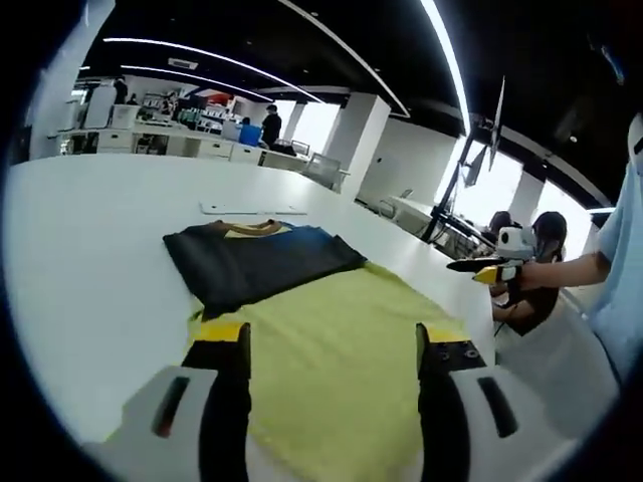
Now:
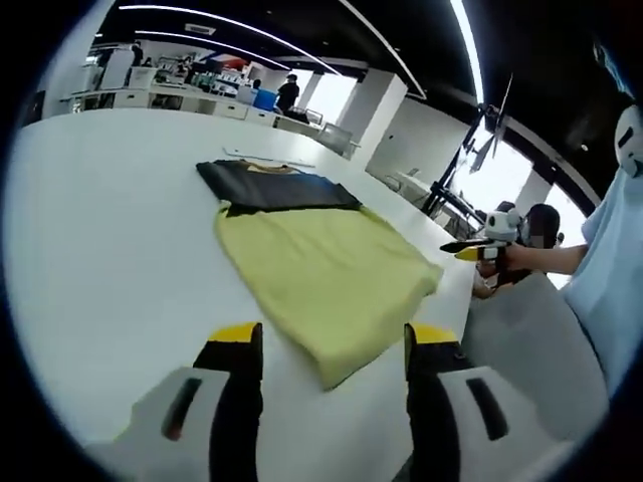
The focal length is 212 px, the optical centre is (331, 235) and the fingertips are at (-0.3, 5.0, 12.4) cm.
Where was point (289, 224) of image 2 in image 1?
[282, 314]
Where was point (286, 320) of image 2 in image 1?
[288, 461]
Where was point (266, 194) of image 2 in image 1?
[250, 275]
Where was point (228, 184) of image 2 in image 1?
[202, 268]
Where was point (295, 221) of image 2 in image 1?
[289, 307]
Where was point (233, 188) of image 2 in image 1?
[208, 275]
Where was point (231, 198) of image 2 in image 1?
[205, 295]
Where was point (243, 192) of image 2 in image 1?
[221, 279]
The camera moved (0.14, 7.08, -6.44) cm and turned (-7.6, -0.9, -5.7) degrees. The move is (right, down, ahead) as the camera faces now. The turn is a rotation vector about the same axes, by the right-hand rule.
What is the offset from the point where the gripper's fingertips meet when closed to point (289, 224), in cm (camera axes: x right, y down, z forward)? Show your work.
Match in image 1: (282, 314)
Lens distortion: too large to triangulate
Depth by eye ~ 29.4 cm
Right of the camera = (x - centre x) * depth / focal length = (289 - 331) * 29.4 / 212 = -5.8 cm
Down from the camera = (y - centre y) * depth / focal length = (224 - 235) * 29.4 / 212 = -1.5 cm
Offset = (right, down, depth) - fingertips = (-5.8, -1.5, 29.4) - (-0.3, 5.0, 12.4) = (-5.5, -6.5, 17.0) cm
Between the fingers? no
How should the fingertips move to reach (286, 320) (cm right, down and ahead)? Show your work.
Match in image 1: (288, 461)
Lens distortion: too large to triangulate
Depth by eye ~ 16.7 cm
Right of the camera ~ -3.8 cm
Down from the camera ~ 7.2 cm
Offset = (right, down, depth) - fingertips = (-3.8, 7.2, 16.7) - (-0.3, 5.0, 12.4) = (-3.5, 2.2, 4.3) cm
Between the fingers? no
